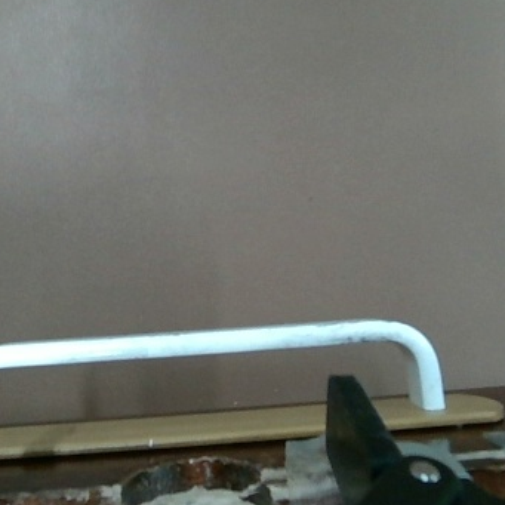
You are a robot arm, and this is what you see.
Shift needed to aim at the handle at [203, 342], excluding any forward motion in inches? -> right: 0.5 inches, up: 0.1 inches
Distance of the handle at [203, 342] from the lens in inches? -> roughly 8.2 inches
